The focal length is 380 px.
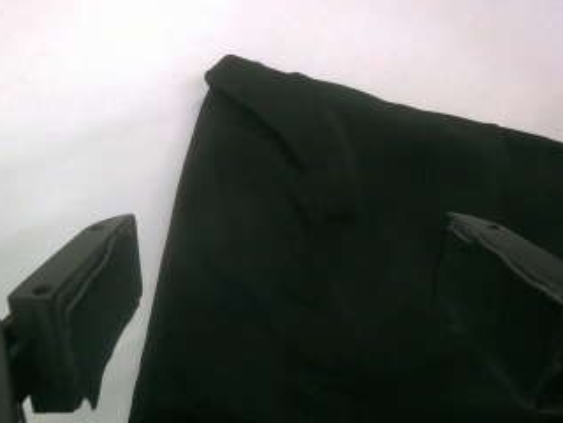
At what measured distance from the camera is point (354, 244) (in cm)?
18.4

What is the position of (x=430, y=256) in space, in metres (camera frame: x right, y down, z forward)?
(0.072, 0.022, 0.194)

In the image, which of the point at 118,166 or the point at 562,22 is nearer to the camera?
the point at 118,166

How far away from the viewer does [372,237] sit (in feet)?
0.62

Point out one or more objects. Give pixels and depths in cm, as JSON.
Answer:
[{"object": "cloth", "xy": [335, 230], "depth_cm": 18.4}]

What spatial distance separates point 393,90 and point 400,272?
12.6 centimetres

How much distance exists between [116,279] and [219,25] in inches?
8.12

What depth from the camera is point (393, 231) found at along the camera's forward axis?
0.20m

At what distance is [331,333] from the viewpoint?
16.0cm

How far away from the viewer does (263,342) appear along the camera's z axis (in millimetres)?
151

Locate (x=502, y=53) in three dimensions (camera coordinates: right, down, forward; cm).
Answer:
(17.0, -12.2, 30.9)

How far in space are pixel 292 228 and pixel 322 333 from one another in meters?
0.05

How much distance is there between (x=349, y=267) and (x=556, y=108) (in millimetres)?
221

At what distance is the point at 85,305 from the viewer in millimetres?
67

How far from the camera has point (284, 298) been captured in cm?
16.2

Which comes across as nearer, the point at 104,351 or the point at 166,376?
the point at 104,351

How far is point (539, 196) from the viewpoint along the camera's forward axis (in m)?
0.24

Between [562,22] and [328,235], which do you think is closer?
[328,235]
